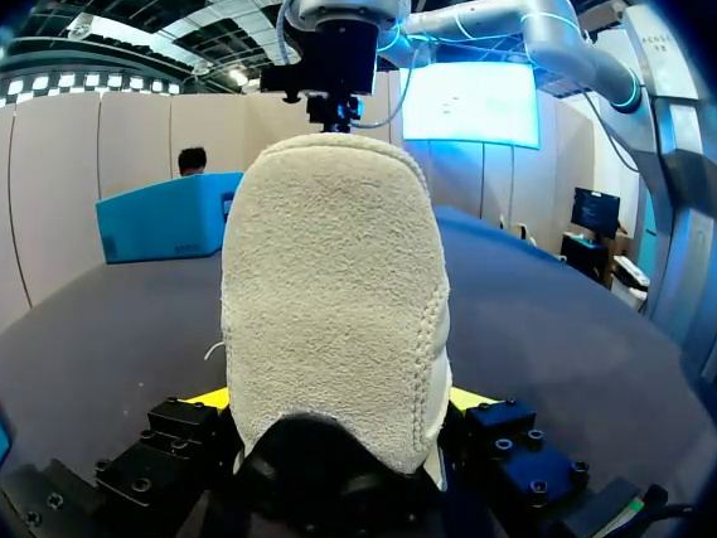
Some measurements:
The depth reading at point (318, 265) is 60 mm.
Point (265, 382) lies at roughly 59 mm from the camera.
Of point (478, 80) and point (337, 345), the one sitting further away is point (478, 80).
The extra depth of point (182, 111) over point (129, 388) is 1658 mm.
